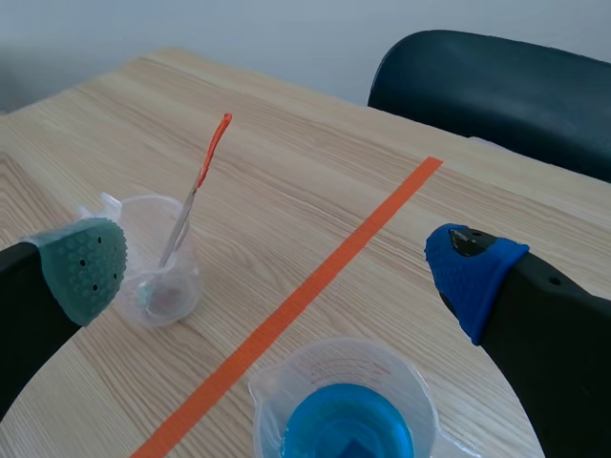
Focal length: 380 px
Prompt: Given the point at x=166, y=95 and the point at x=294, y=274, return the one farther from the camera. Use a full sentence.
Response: Given the point at x=166, y=95 and the point at x=294, y=274, the farther one from the lens is the point at x=166, y=95.

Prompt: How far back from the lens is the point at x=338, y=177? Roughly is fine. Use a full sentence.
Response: The point at x=338, y=177 sits 0.46m from the camera.

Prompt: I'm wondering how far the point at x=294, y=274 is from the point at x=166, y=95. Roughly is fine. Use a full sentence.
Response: A string stretched from the point at x=166, y=95 to the point at x=294, y=274 would measure 0.46m.

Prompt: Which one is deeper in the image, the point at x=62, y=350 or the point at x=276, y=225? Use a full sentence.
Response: Of the point at x=276, y=225 and the point at x=62, y=350, the one with the larger depth is the point at x=276, y=225.

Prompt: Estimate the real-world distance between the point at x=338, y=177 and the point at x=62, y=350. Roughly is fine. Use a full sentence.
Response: Between the point at x=338, y=177 and the point at x=62, y=350, the distance is 0.33m.

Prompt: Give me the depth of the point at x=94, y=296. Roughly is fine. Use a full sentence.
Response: The range from the camera to the point at x=94, y=296 is 0.10m.

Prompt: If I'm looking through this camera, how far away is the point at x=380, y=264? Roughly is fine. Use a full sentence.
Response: The range from the camera to the point at x=380, y=264 is 0.36m.

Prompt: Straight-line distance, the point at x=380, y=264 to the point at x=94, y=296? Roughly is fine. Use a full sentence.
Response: The estimated distance from the point at x=94, y=296 to the point at x=380, y=264 is 0.29m.

